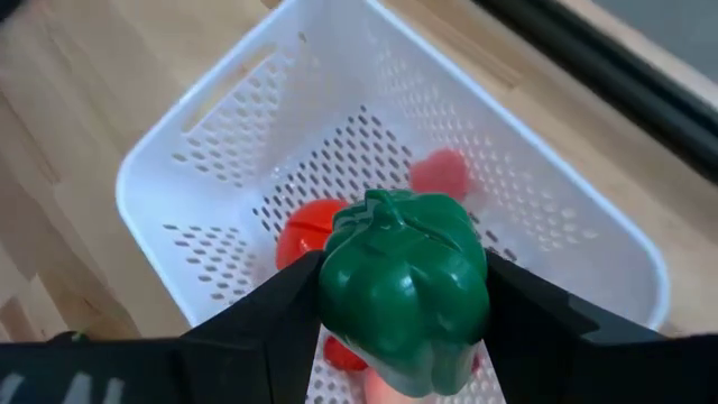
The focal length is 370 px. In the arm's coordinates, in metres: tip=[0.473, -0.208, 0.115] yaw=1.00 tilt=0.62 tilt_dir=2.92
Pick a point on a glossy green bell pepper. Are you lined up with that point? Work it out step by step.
Glossy green bell pepper: pixel (404, 286)
Spot straight below the gripper: (402, 263)
Gap right in the image ~ 0.004 m
Gap up in the image ~ -0.007 m
Image right, in the arm's axes = (cos(yaw), sin(yaw)) = (cos(1.00), sin(1.00)) = (0.540, 0.841)
Image up, in the arm's axes = (-sin(yaw), cos(yaw)) = (-0.841, 0.540)
Move = gap right * image right + gap up * image up = 0.004 * (0.540, 0.841) + (-0.007) * (-0.841, 0.540) = (0.008, 0.000) m
Goal = tip + move = (0.473, -0.208) + (0.008, 0.000) = (0.481, -0.208) m
Length of the move = sqrt(0.008**2 + 0.000**2) = 0.008 m
Lined up (within 0.02 m)? 0.008 < 0.02, so yes
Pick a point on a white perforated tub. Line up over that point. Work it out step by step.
White perforated tub: pixel (224, 152)
Spot straight below the gripper: (402, 263)
Gap right in the image ~ -0.108 m
Gap up in the image ~ 0.066 m
Image right, in the arm's axes = (cos(yaw), sin(yaw)) = (cos(1.00), sin(1.00)) = (0.540, 0.841)
Image up, in the arm's axes = (-sin(yaw), cos(yaw)) = (-0.841, 0.540)
Move = gap right * image right + gap up * image up = -0.108 * (0.540, 0.841) + 0.066 * (-0.841, 0.540) = (-0.114, -0.055) m
Goal = tip + move = (0.473, -0.208) + (-0.114, -0.055) = (0.359, -0.263) m
Length of the move = sqrt((-0.114)**2 + (-0.055)**2) = 0.127 m
Already lined up (within 0.02 m)? 0.127 >= 0.02, so no
